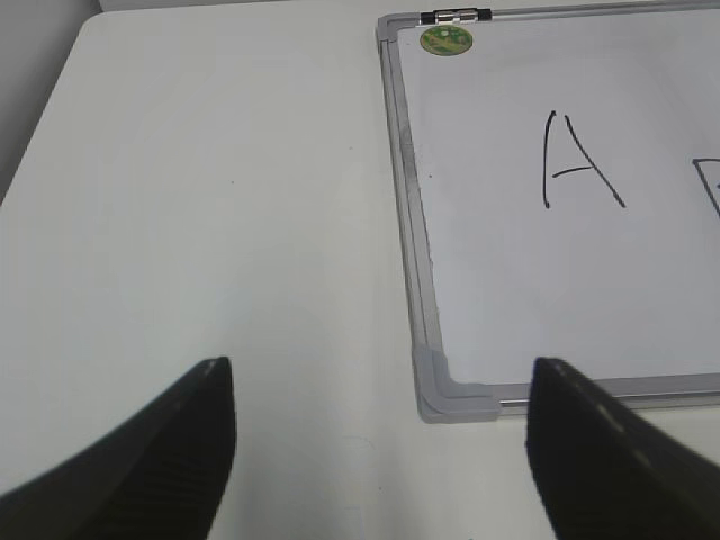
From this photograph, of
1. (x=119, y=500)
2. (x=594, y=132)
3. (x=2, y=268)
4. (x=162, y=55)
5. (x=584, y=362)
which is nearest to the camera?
(x=119, y=500)

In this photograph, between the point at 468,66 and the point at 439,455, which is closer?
the point at 439,455

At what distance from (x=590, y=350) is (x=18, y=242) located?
0.441 m

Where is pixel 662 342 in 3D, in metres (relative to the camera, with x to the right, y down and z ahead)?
(0.202, 0.061, 0.373)

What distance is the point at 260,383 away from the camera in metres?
0.370

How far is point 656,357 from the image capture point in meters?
0.367

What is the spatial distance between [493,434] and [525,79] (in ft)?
1.177

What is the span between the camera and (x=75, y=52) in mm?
612

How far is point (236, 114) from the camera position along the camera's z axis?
1.772 feet

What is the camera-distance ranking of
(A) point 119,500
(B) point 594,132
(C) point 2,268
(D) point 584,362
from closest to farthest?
(A) point 119,500 → (D) point 584,362 → (C) point 2,268 → (B) point 594,132

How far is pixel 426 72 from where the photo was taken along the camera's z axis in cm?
56.3

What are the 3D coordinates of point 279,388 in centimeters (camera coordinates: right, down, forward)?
(-5.3, 9.1, 36.8)

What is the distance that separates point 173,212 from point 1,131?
20.9cm

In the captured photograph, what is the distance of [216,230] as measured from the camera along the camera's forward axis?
1.483 feet

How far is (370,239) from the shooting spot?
0.442m

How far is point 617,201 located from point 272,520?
34.7 centimetres

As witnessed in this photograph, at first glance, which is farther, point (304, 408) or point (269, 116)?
point (269, 116)

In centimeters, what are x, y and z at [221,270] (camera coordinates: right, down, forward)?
(-10.7, 1.5, 42.8)

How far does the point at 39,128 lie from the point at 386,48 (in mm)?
352

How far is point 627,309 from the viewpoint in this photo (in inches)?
15.32

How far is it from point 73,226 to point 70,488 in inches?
17.14

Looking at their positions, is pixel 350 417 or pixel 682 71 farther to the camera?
pixel 682 71

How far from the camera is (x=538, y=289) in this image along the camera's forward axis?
1.318 ft
